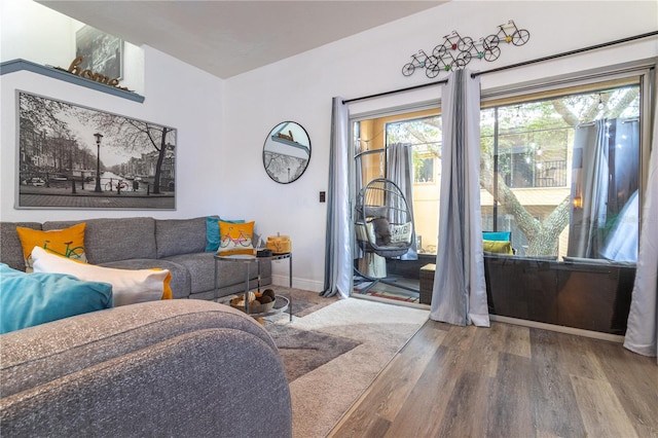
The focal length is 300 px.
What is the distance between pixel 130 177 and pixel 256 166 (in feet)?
4.67

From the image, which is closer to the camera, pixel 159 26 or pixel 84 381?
pixel 84 381

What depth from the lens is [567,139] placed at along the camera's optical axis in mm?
2400

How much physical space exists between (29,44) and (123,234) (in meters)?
1.90

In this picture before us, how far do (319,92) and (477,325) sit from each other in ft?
9.41

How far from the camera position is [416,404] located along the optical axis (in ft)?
4.89

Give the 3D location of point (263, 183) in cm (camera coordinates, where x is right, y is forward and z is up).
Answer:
(-85, 397, 46)

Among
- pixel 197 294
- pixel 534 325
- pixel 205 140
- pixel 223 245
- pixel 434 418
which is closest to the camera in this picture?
pixel 434 418

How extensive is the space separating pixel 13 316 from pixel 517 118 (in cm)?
314

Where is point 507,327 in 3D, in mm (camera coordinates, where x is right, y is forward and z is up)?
(1436, 2453, -873)

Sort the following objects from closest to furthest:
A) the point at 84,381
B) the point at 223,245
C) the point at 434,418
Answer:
the point at 84,381, the point at 434,418, the point at 223,245

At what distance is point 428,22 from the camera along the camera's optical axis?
9.27ft

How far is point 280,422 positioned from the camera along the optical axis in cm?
75

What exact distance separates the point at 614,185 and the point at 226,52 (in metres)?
3.94

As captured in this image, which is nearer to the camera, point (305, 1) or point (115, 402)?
point (115, 402)

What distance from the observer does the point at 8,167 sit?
2.50 m

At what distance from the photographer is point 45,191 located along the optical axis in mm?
2709

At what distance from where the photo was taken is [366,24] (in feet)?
10.0

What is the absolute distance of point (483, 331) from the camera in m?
2.38

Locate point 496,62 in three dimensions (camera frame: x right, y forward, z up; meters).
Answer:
(1.40, 2.55, 1.31)

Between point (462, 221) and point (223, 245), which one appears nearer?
point (462, 221)

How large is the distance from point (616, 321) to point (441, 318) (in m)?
1.18

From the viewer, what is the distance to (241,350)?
64 cm
